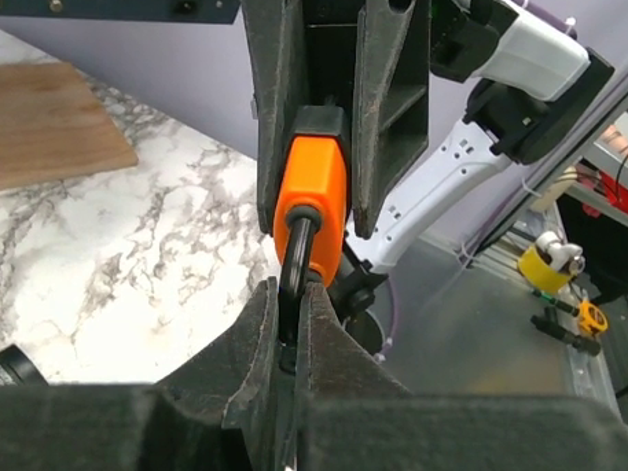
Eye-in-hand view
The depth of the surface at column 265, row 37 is 7.4 inches.
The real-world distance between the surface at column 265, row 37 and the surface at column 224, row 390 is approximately 5.7 inches.
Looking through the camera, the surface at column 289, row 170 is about 6.1 inches away.
